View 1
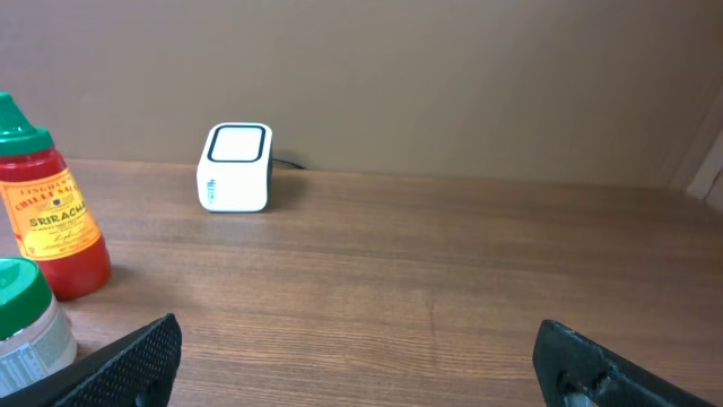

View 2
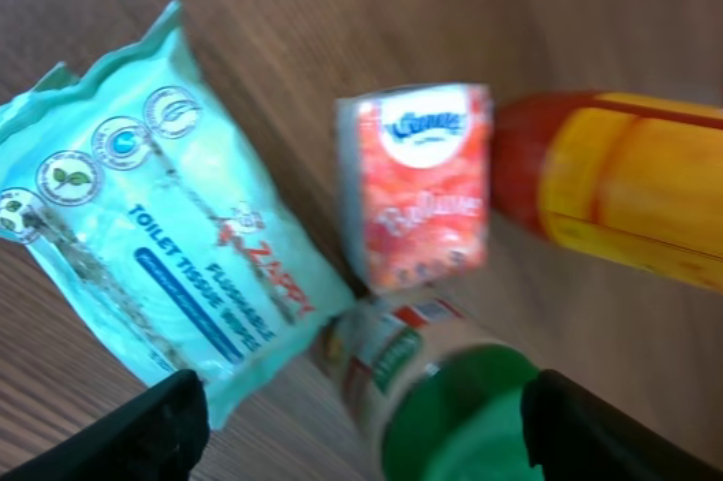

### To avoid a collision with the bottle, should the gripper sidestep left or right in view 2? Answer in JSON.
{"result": "left"}

